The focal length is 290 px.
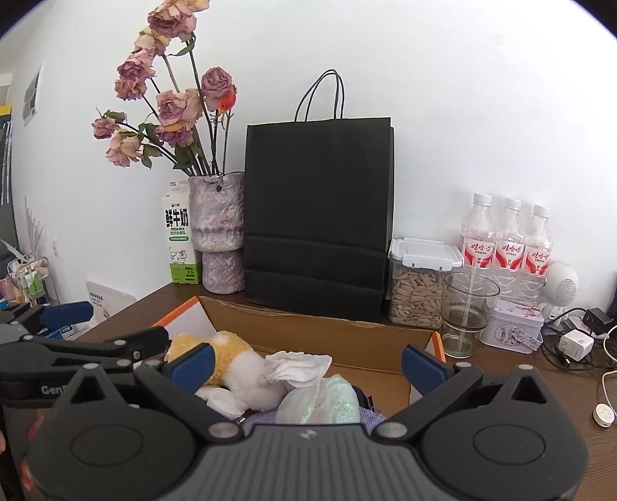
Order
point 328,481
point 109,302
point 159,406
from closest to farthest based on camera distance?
point 328,481 → point 159,406 → point 109,302

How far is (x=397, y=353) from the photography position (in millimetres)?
337

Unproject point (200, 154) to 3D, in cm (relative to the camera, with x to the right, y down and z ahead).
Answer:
(-19.5, -22.1, 45.3)

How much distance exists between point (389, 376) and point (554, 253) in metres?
0.416

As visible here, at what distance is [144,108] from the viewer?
2.043ft

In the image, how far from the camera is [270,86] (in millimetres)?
499

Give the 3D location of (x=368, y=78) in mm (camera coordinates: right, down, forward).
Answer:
(111, -375, 434)

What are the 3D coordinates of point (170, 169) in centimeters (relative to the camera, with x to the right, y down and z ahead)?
(-36.7, -28.9, 65.8)

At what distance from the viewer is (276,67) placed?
479 millimetres

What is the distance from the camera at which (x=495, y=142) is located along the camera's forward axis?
39.4cm

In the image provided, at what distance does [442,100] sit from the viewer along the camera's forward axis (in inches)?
15.86

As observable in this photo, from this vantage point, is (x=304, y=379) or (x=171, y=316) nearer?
(x=304, y=379)

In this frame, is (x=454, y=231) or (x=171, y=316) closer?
(x=171, y=316)

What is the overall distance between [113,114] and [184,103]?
0.254 m

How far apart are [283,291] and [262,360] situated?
0.726 ft

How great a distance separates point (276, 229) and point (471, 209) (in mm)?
356

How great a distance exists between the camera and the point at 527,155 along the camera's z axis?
37.6 centimetres

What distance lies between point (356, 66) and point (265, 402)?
570mm

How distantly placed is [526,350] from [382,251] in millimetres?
297

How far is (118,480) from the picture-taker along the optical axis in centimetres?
3.3

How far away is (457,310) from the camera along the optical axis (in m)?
0.361

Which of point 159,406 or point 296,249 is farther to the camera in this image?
point 296,249

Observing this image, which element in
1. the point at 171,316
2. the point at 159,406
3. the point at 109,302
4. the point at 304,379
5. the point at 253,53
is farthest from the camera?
the point at 109,302
